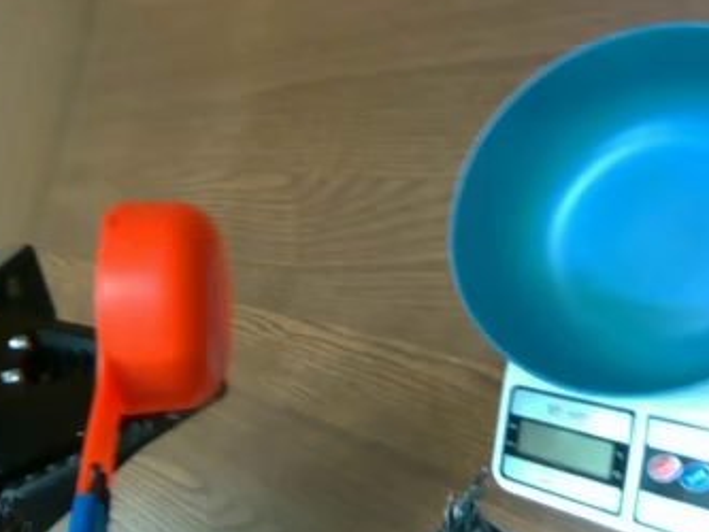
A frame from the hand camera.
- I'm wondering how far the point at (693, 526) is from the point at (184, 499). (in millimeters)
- approximately 408 mm
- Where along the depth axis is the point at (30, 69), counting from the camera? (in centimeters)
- approximately 88.2 cm
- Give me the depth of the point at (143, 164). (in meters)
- approximately 0.768 m
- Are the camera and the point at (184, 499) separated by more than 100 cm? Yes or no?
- no
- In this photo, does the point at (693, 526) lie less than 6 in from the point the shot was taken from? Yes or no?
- no
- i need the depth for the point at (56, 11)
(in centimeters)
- approximately 89.5 cm
